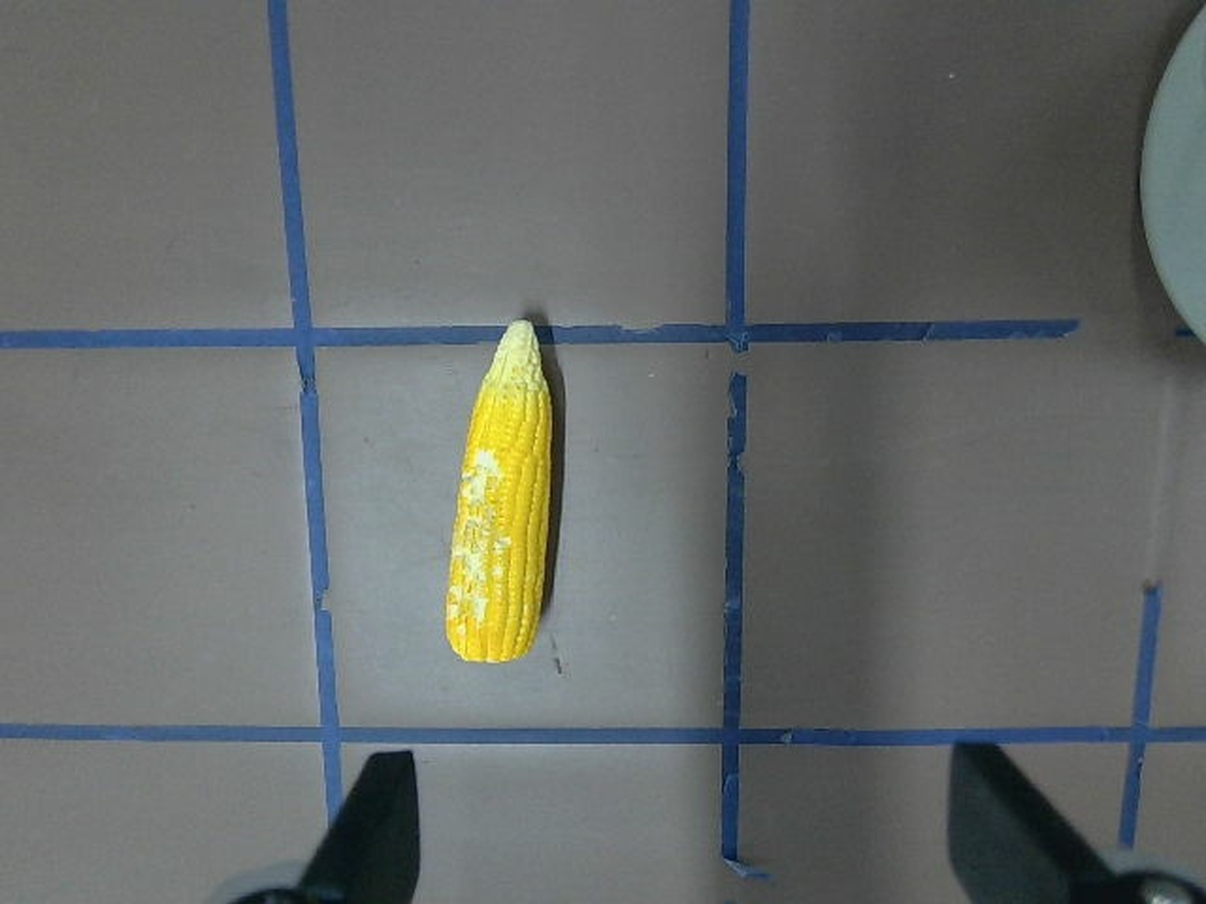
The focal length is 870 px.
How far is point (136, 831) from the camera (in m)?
0.539
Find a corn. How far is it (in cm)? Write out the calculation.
Position in the image: (500, 535)
Endpoints: (487, 660), (521, 321)
Span in pixels = √((521 - 487)² + (660 - 321)²) = 341 px
Actual span ≈ 18.6 cm
Depth = focal length × actual span / span in pixels = 870 × 18.6 / 341 = 47.5 cm
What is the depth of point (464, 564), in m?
0.468
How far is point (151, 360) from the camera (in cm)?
48.3
